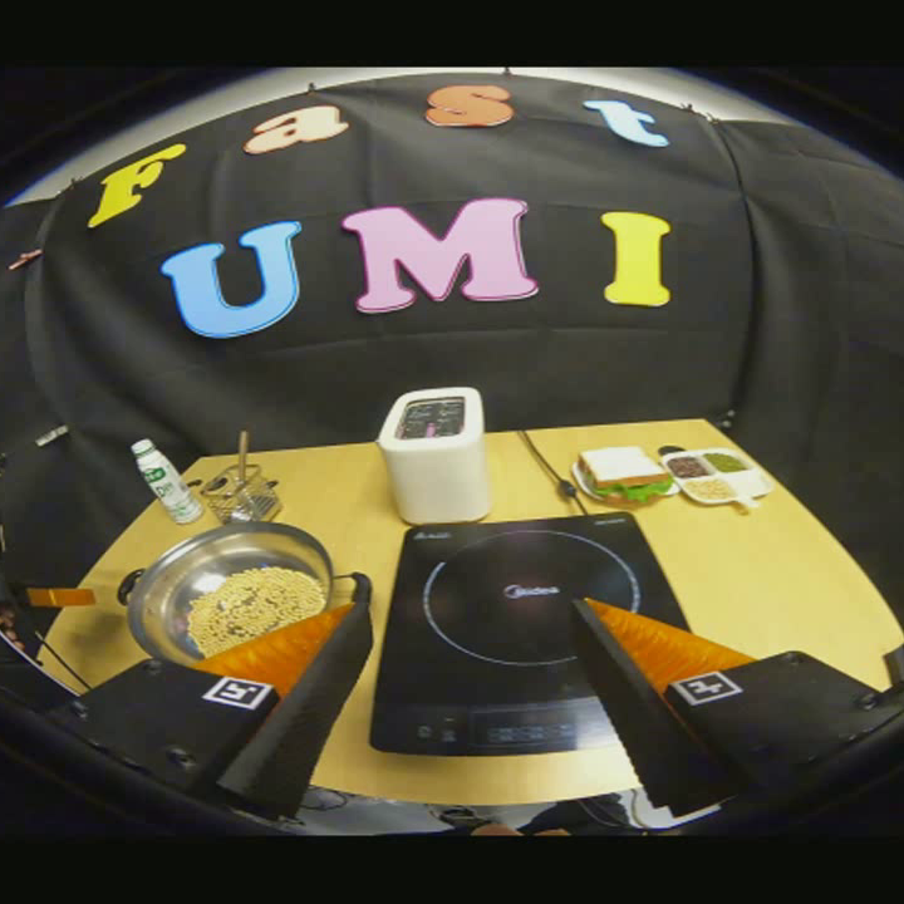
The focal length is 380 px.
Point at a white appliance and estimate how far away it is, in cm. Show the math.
Pixel: (431, 437)
Edges: (386, 460), (485, 452)
Apparent span = sqrt((485 - 386)**2 + (460 - 452)**2) = 99 px
True span ~ 12.1 cm
Depth = focal length * true span / apparent span = 380 * 12.1 / 99 = 46.4 cm
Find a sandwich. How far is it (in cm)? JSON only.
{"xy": [632, 485], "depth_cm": 48.6}
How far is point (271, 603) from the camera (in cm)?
38.2
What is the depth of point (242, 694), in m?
0.064
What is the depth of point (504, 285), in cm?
66.0
